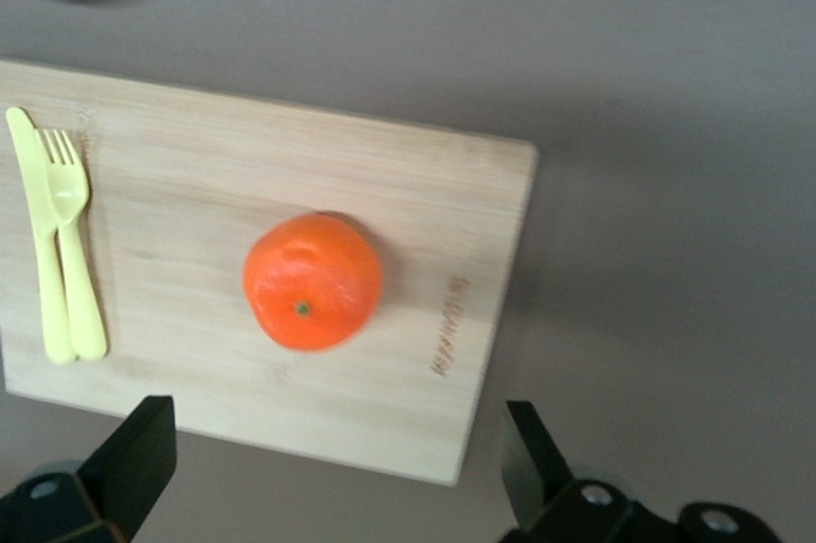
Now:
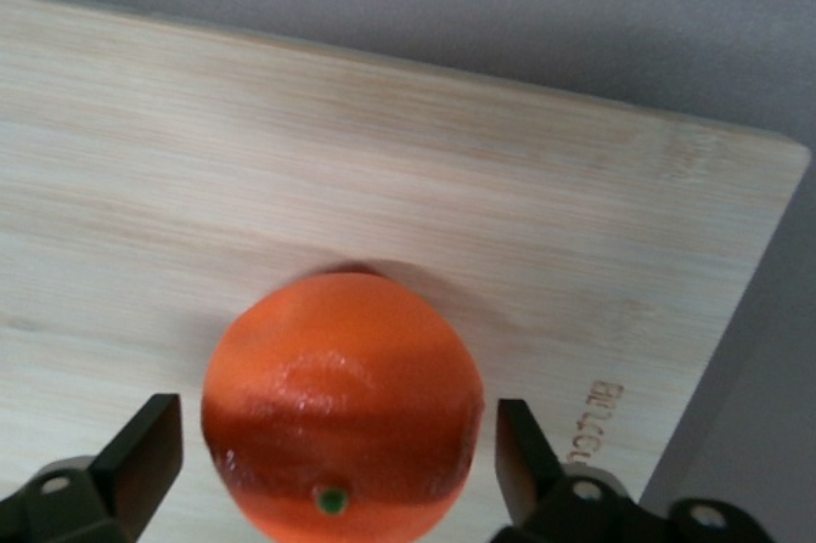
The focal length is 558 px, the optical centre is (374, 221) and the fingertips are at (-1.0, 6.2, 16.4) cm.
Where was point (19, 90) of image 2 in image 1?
[153, 129]
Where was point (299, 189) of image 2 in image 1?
[290, 175]
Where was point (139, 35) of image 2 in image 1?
[212, 101]
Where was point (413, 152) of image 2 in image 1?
[345, 154]
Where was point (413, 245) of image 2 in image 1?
[348, 202]
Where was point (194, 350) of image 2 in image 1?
[235, 266]
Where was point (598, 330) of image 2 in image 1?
[447, 246]
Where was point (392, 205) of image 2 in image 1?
[336, 182]
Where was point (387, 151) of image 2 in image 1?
[332, 154]
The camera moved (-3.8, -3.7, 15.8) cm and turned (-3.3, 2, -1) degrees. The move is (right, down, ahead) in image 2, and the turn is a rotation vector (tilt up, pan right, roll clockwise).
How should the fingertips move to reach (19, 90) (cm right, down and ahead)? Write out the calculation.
Same point in image 1: (153, 129)
Lens distortion: small
With the camera's turn undone = (153, 129) rotated by (3.3, -2, 1) degrees = (129, 90)
Disparity in x = 129 - 19 = 110 px
Pixels from centre = 129 - 374 = -245 px
Depth = (focal length * move right - pixels from centre * move ahead) / disparity = (558 * (-3.8) - (-245) * 15.8) / 110 = (-2120.4 - (-3871)) / 110 = 1750.6 / 110 = 15.9 cm
Right of the camera = (x - centre x) * depth / focal length = (19 - 374) * 15.9 / 558 = -10.1 cm
Down from the camera = (y - centre y) * depth / focal length = (90 - 221) * 15.9 / 558 = -3.7 cm
Offset = (right, down, depth) - fingertips = (-10.1, -3.7, 15.9) - (-1.0, 6.2, 16.4) = (-9.1, -9.9, -0.5) cm
Would closing now pinch that exact spot? no
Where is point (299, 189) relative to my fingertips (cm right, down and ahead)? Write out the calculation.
Same point in image 1: (290, 175)
Lens distortion: small
With the camera's turn undone = (290, 175) rotated by (3.3, -2, 1) degrees = (270, 140)
Disparity in y = 140 - 189 = -49 px
Pixels from centre = 140 - 221 = -81 px
Depth = (focal length * move down - pixels from centre * move ahead) / disparity = (558 * (-3.7) - (-81) * 15.8) / (-49) = (-2064.6 - (-1279.8)) / (-49) = -784.8 / (-49) = 16.0 cm
Right of the camera = (x - centre x) * depth / focal length = (299 - 374) * 16.0 / 558 = -2.2 cm
Down from the camera = (y - centre y) * depth / focal length = (189 - 221) * 16.0 / 558 = -0.9 cm
Offset = (right, down, depth) - fingertips = (-2.2, -0.9, 16.0) - (-1.0, 6.2, 16.4) = (-1.2, -7.1, -0.4) cm
Would closing now pinch that exact spot? no
